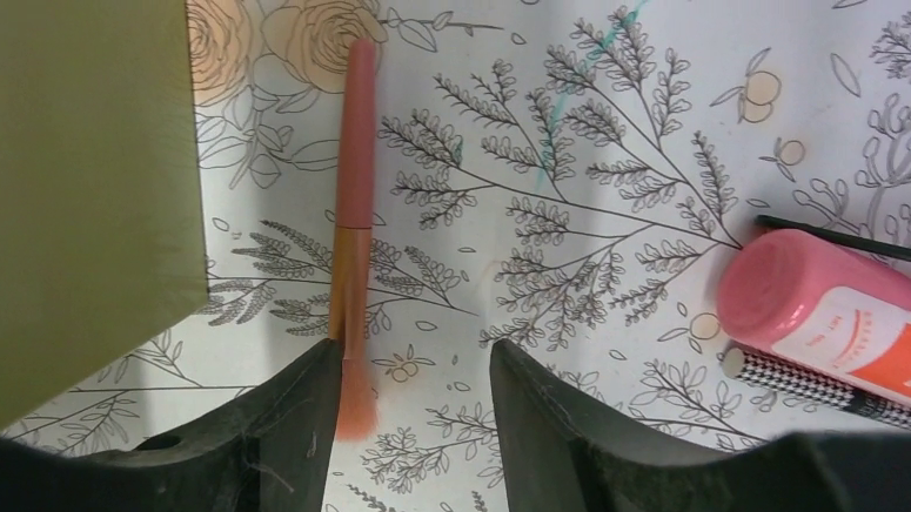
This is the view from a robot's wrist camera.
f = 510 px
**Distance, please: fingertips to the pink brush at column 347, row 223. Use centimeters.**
roughly 4.2 centimeters

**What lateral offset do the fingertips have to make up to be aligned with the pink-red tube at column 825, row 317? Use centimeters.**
9.9 centimeters to the right to line up with the pink-red tube at column 825, row 317.

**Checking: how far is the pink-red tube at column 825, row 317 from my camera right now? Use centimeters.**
Somewhere near 12.1 centimeters.

